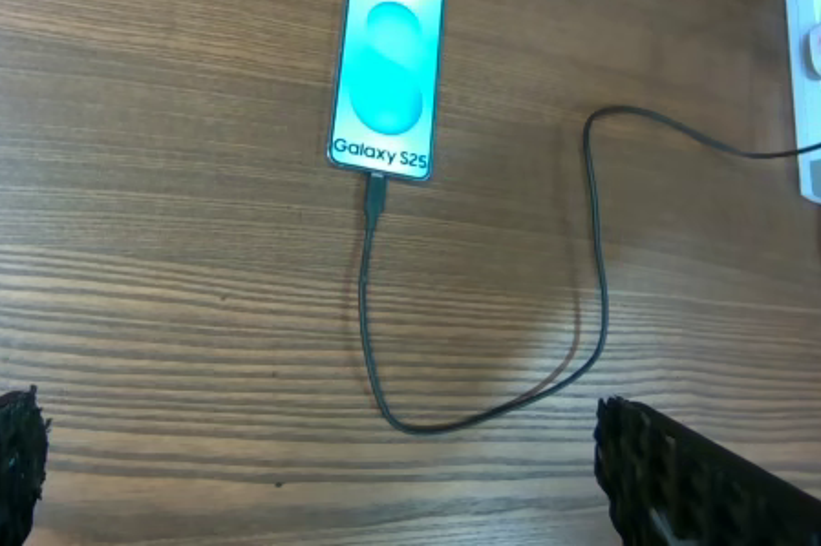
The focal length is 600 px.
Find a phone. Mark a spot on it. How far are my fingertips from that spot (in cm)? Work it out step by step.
Where the fingertips would meet: at (326, 428), depth ≈ 9.5 cm
Phone: at (394, 15), depth ≈ 39.9 cm
Ahead = object depth - fingertip depth = 39.9 - 9.5 = 30.4 cm
Right of the fingertips ≈ 4.3 cm
Down from the fingertips ≈ -17.1 cm
Total distance = √(ahead² + right² + down²) = √(30.4² + 4.3² + (-17.1)²) = 35.1 cm
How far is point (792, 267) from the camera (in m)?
0.49
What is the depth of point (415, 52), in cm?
39.8
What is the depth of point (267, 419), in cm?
34.2
